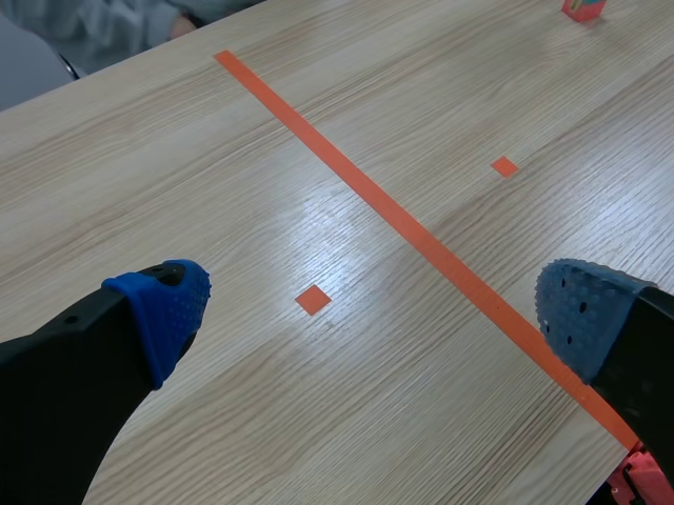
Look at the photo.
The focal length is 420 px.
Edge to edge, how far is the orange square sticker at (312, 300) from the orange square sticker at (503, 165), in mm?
~198 mm
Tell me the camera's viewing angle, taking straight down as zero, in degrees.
~32 deg
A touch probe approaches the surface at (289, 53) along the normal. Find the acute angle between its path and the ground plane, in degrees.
~90 deg
